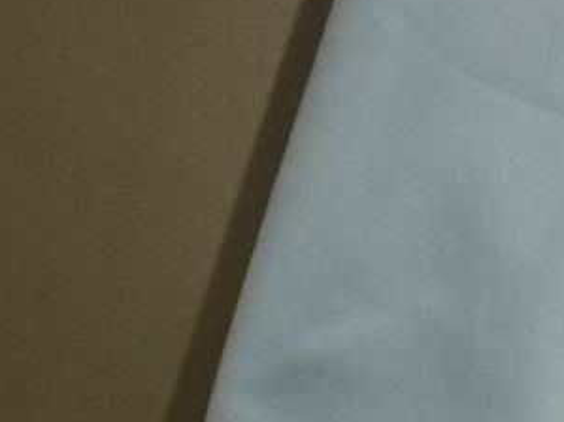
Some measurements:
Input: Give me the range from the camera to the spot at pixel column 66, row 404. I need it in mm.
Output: 148 mm
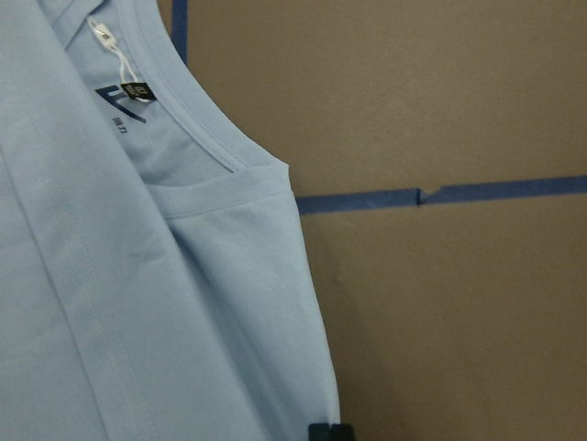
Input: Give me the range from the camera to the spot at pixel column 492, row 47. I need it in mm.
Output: 258 mm
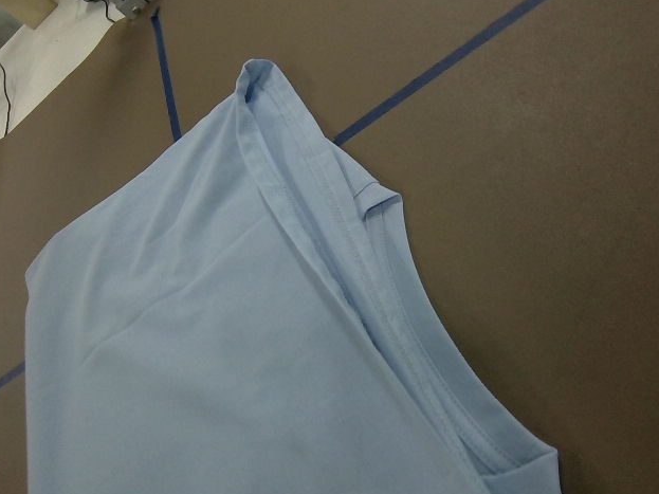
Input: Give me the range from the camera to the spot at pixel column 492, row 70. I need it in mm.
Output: 302 mm
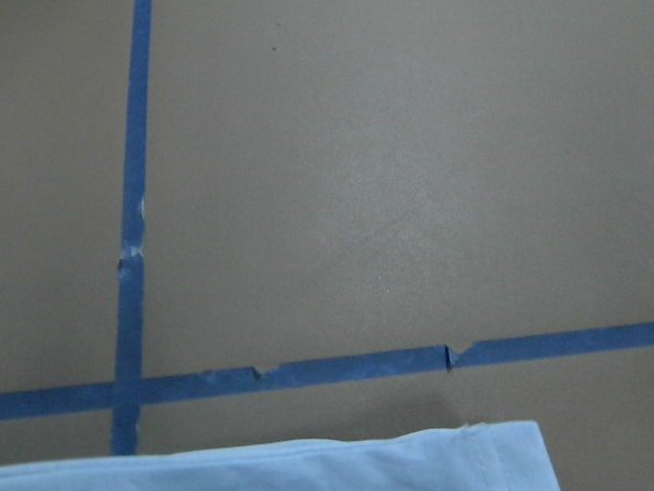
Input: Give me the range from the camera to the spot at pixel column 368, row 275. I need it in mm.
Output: 225 mm
